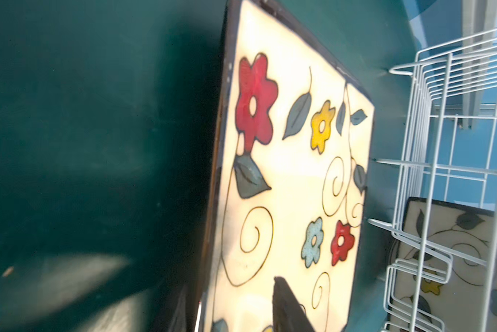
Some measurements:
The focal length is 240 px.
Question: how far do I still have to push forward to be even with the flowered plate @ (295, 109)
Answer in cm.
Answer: Only counting the approach direction, the flowered plate @ (295, 109) is forward of the fingertip plane by 6.3 centimeters.

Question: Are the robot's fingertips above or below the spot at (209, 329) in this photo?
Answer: In the photo, the robot's fingertips are above the spot at (209, 329).

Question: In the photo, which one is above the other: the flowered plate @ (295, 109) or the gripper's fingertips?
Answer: In the photo, the flowered plate @ (295, 109) is above the gripper's fingertips.

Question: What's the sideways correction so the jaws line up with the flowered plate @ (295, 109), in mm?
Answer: Measured sideways from the fingers, the position of the flowered plate @ (295, 109) is 36 millimeters to the right.

